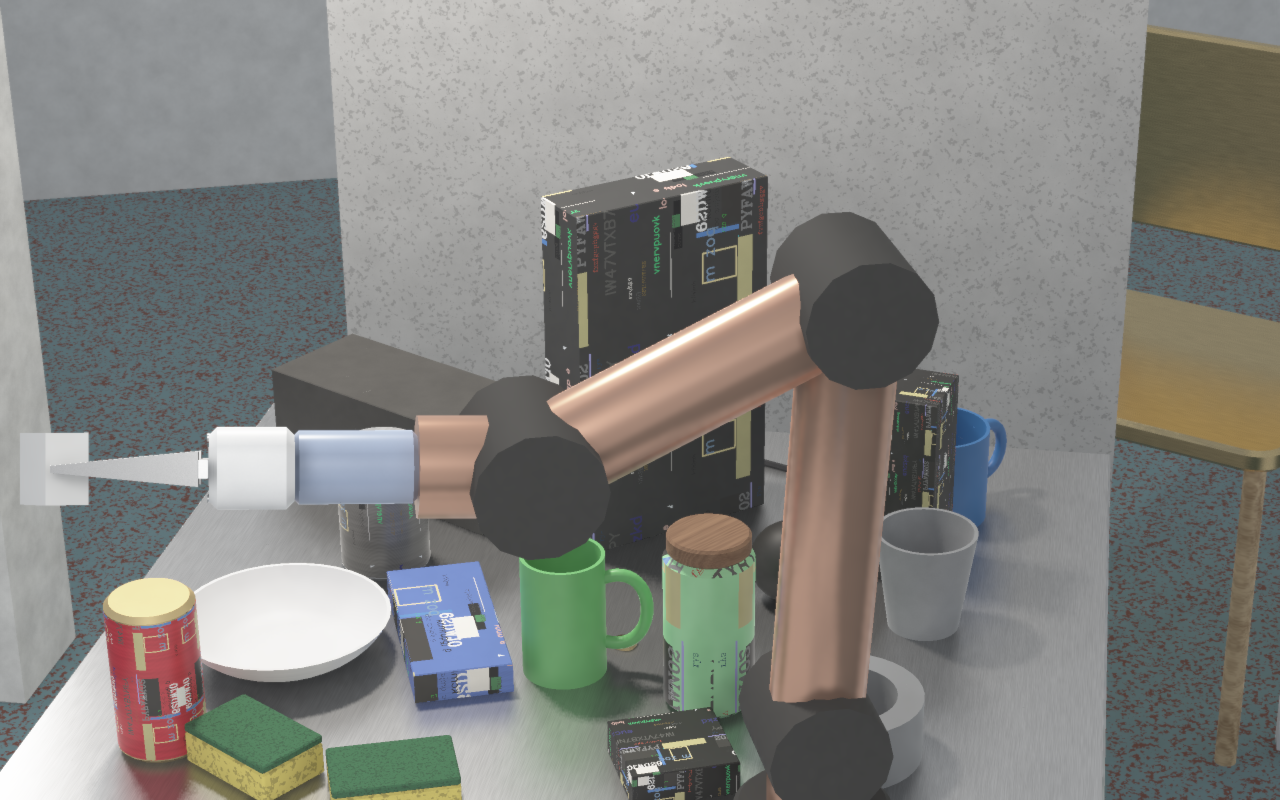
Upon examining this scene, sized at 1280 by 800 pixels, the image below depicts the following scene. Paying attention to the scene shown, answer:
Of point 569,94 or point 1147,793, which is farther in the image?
point 1147,793

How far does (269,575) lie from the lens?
6.622ft

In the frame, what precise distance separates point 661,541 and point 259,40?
3352mm

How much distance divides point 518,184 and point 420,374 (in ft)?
1.28

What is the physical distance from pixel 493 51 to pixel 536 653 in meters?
0.81

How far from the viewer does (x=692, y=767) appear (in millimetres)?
1760

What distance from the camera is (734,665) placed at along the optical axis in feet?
6.06

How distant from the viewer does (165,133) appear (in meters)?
5.30

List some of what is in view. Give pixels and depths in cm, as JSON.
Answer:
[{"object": "sponge", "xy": [395, 770], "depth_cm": 176.4}, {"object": "cup", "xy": [926, 570], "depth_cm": 193.2}]

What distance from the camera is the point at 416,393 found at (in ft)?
7.19

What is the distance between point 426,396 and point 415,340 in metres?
0.47

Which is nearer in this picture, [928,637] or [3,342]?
[928,637]

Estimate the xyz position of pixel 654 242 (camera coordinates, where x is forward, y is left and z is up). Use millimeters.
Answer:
(2023, -12, 128)

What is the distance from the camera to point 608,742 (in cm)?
182.1

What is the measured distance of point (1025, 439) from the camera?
2.58 m

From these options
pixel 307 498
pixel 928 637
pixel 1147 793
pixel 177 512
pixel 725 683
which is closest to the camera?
pixel 307 498

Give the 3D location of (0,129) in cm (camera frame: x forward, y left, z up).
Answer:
(324.6, 83.2, 35.2)

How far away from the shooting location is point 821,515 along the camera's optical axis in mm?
1581
